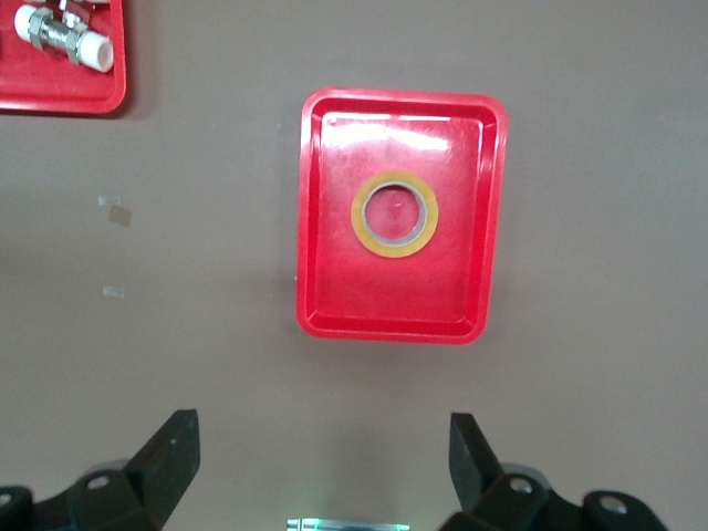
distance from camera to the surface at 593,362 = 628 millimetres
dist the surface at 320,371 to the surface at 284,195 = 262 millimetres
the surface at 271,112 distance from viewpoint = 572 millimetres
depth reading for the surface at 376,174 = 583 millimetres
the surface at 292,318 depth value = 624 millimetres
